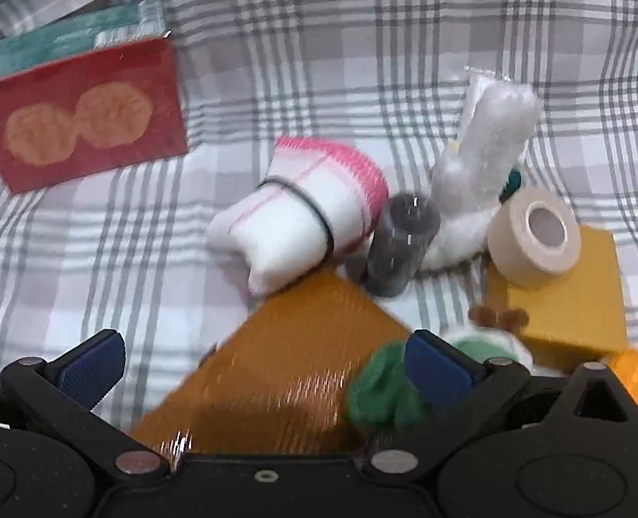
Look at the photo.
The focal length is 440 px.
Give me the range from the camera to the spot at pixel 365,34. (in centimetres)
26.7 centimetres
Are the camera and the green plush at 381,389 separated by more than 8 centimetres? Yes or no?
yes
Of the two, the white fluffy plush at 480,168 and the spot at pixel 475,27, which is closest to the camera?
the white fluffy plush at 480,168
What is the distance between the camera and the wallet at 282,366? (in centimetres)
19.5 centimetres
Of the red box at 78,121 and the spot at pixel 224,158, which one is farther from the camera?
the spot at pixel 224,158
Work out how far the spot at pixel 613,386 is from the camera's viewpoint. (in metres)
0.078 metres
